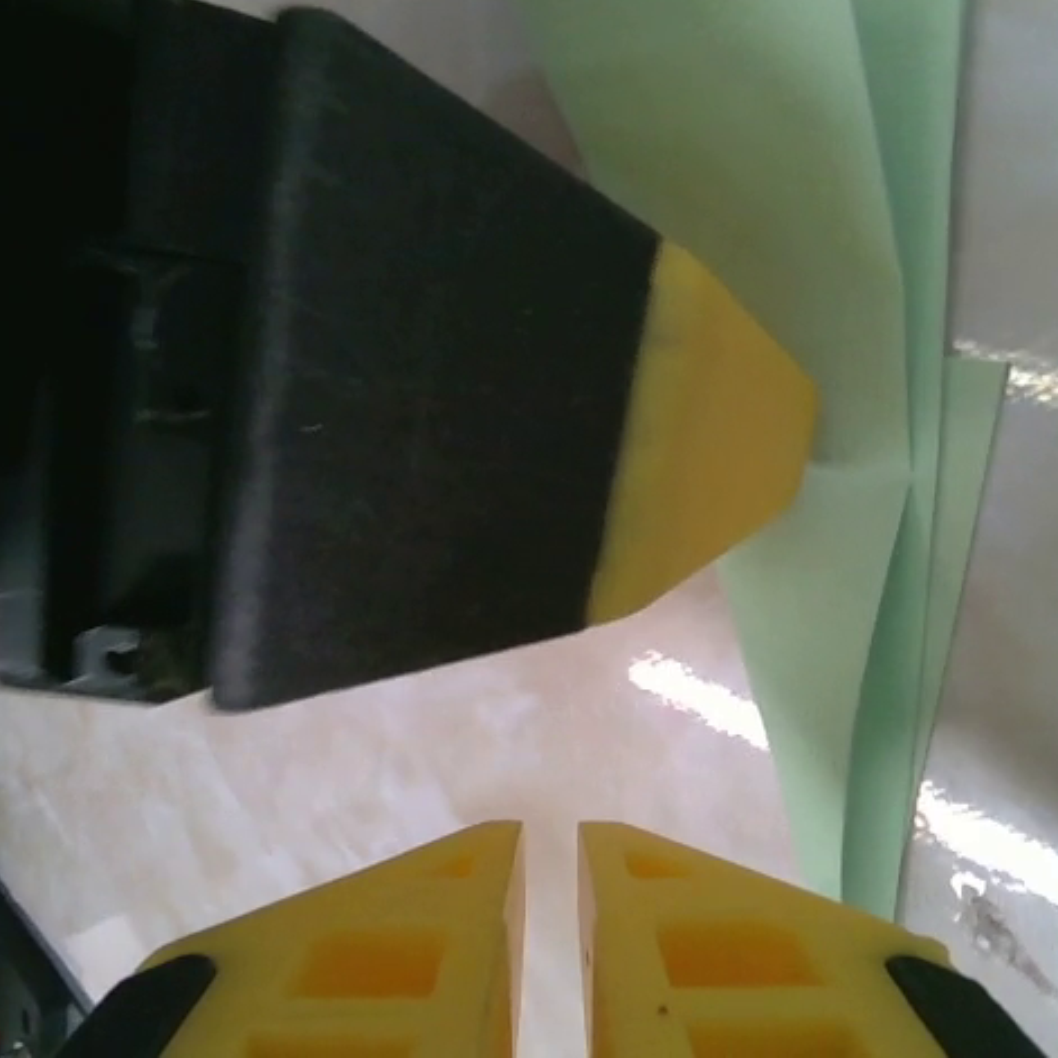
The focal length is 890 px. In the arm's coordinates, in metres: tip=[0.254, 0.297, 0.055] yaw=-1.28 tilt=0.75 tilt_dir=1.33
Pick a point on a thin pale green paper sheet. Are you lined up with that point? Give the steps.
Thin pale green paper sheet: at (715, 102)
Spot straight below the gripper: (736, 754)
Offset right in the image ≈ -0.003 m
Offset up in the image ≈ 0.090 m
Image right, in the arm's axes = (cos(yaw), sin(yaw)) = (cos(-1.28), sin(-1.28)) = (0.287, -0.958)
Image up, in the arm's axes = (-sin(yaw), cos(yaw)) = (0.958, 0.287)
Move = offset right × image right + offset up × image up = -0.003 × (0.287, -0.958) + 0.090 × (0.958, 0.287) = (0.085, 0.029) m
Target = tip + move = (0.254, 0.297) + (0.085, 0.029) = (0.339, 0.326) m
Length of the move = √(0.085² + 0.029²) = 0.090 m
Lined up (within 0.02 m)? 0.090 ≥ 0.02, so no
